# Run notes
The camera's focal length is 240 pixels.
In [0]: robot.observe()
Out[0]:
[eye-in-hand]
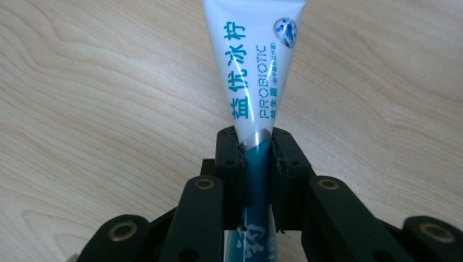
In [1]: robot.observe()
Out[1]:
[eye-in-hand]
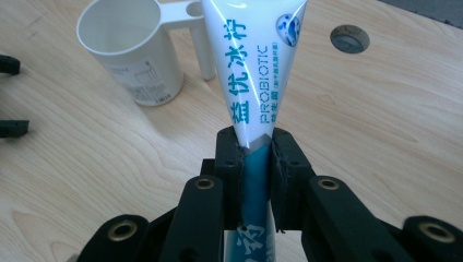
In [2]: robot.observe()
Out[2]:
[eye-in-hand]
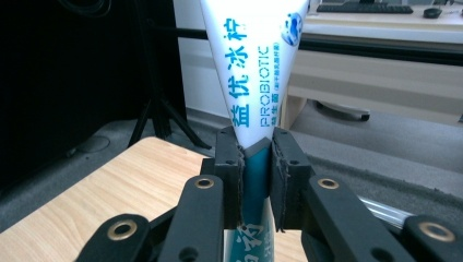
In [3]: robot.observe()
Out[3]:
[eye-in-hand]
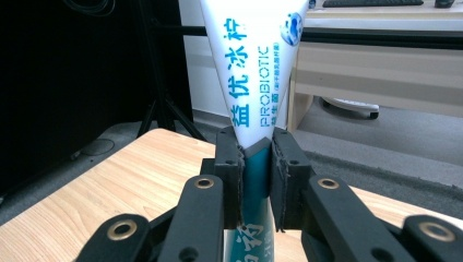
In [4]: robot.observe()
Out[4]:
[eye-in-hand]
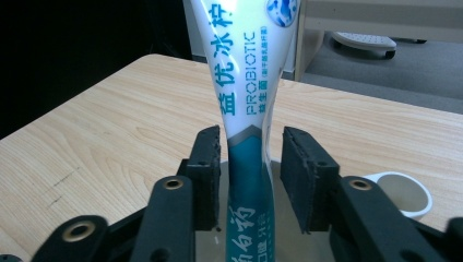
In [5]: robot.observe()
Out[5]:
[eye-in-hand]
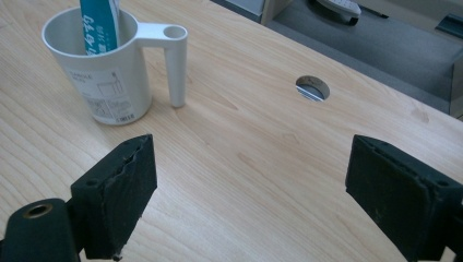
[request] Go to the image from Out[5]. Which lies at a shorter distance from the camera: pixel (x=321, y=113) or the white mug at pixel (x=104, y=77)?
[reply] The white mug at pixel (x=104, y=77).
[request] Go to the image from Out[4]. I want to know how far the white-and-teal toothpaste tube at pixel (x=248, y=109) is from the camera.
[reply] Around 3.0 in.
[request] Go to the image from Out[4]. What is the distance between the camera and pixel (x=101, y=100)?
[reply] Around 14.6 in.
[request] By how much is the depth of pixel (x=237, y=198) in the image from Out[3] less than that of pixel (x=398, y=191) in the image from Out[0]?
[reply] 2.9 in.
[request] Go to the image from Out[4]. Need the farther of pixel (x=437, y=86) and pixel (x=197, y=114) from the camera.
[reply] Pixel (x=437, y=86).
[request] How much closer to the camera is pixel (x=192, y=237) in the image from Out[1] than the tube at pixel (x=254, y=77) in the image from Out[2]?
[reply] 1.1 in.
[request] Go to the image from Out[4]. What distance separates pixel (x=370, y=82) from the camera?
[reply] Around 53.3 in.
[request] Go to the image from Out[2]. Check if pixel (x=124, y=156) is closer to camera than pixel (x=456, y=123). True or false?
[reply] True.
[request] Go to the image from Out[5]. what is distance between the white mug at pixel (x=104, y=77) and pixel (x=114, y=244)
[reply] Around 6.8 in.
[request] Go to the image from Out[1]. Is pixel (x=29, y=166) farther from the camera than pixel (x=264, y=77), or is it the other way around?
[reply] Pixel (x=29, y=166).
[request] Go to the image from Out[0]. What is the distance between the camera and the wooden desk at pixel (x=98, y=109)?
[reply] Around 6.7 in.
